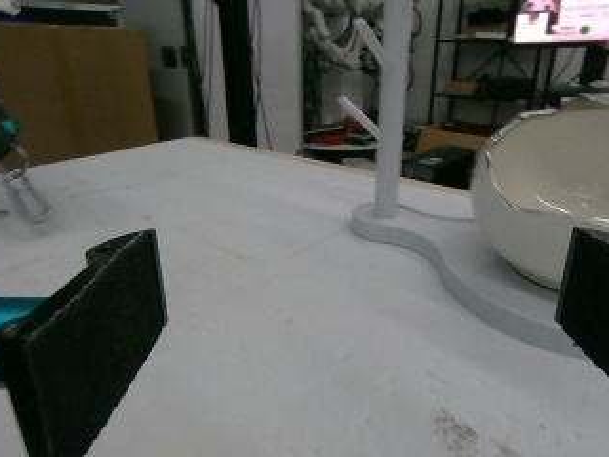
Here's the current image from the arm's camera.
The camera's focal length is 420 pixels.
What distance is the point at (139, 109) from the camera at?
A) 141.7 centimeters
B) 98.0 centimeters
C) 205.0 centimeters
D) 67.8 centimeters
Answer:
C
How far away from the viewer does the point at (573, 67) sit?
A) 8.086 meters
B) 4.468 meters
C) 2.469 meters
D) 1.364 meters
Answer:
C
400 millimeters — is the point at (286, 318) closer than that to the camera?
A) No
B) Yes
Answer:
B
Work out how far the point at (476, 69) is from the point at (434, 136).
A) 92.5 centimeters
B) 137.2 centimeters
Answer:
A
